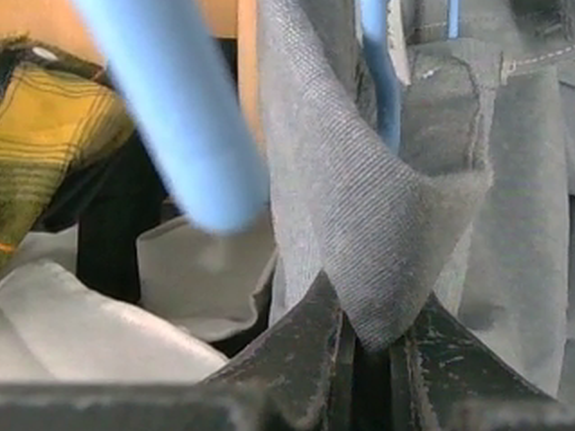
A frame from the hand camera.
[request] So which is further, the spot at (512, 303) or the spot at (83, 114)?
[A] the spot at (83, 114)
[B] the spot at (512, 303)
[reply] [A] the spot at (83, 114)
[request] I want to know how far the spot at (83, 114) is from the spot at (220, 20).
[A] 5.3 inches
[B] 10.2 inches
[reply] [A] 5.3 inches
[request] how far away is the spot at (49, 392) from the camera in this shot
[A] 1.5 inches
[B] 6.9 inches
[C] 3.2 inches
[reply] [A] 1.5 inches
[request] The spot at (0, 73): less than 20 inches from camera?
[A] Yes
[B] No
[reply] [A] Yes
